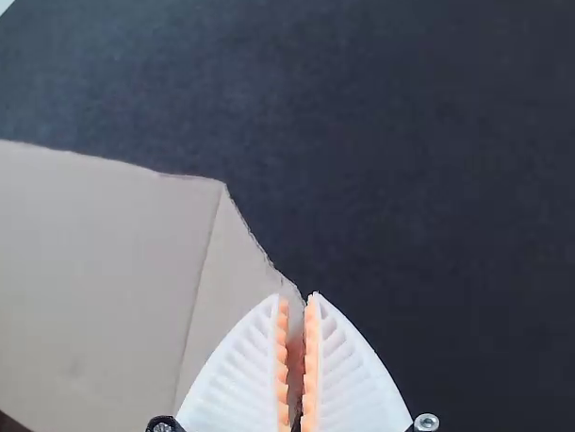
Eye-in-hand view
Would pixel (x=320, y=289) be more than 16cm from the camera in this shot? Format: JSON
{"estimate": true}
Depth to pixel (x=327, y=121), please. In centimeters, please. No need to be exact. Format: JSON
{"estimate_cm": 37}
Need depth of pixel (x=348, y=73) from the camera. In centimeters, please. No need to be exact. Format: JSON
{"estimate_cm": 40}
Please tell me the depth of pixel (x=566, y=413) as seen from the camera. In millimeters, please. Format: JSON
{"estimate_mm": 239}
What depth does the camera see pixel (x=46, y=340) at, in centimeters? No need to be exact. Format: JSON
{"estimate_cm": 20}
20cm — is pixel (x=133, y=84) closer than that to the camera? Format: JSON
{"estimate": false}
